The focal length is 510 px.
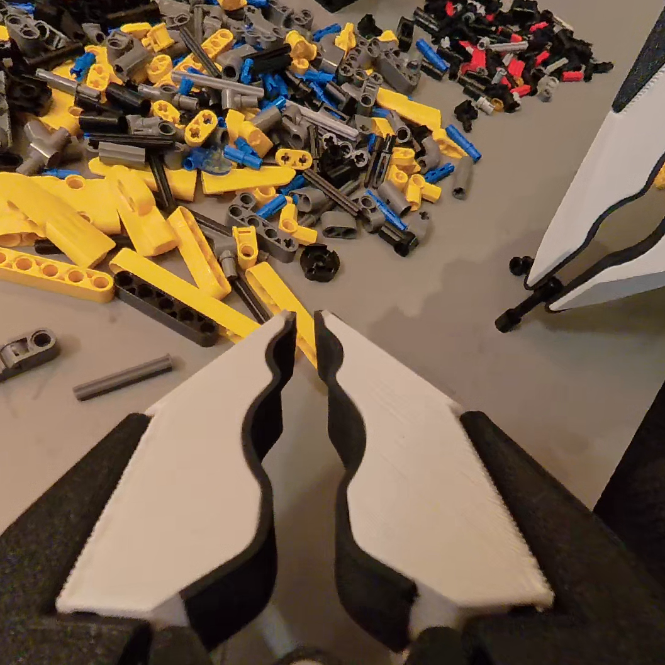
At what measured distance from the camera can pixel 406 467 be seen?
0.084m

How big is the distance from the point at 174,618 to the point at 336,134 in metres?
0.220

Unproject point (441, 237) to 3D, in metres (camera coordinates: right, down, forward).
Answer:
(0.049, -0.042, 0.239)

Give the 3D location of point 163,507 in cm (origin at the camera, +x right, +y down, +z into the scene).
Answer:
(-2.6, 2.7, 7.4)

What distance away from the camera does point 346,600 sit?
0.078 metres

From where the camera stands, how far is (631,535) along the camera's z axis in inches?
7.74

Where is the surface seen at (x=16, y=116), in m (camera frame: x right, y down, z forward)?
(-0.121, -0.081, 0.194)

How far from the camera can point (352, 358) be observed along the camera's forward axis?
0.369 feet

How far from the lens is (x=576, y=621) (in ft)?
0.201

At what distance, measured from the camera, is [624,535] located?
0.653 ft

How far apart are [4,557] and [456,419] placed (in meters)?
0.076

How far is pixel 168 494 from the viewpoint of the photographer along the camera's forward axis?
0.249ft

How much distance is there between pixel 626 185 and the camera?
173 mm

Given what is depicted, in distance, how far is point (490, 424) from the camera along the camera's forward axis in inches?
3.72
